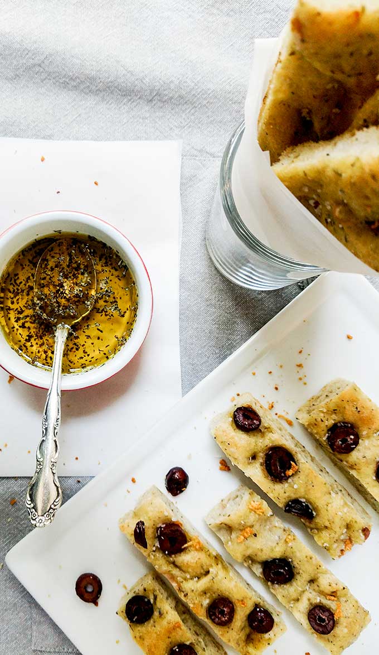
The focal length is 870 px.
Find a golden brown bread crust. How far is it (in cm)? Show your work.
Location: (299, 483)
Edges: (224, 413), (362, 542)
Size in the image = sqrt((362 - 224)^2 + (542 - 413)^2) = 189 px
Real size: about 10.5 cm
Distance = focal length * real size / size in the image = 870 * 10.5 / 189 = 48.3 cm
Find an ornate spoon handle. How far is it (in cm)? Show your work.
Location: (48, 447)
Edges: (40, 525), (62, 324)
Size in the image = sqrt((62 - 40)^2 + (525 - 324)^2) = 202 px
Real size: about 10.3 cm
Distance = focal length * real size / size in the image = 870 * 10.3 / 202 = 44.4 cm
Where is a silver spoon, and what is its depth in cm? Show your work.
Location: (60, 311)
Edges: (40, 525), (70, 238)
Size in the image = sqrt((70 - 40)^2 + (525 - 238)^2) = 289 px
Real size: about 15.4 cm
Distance = focal length * real size / size in the image = 870 * 15.4 / 289 = 46.4 cm
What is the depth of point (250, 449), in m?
0.486
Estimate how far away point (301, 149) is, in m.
0.366
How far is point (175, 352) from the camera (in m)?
0.498
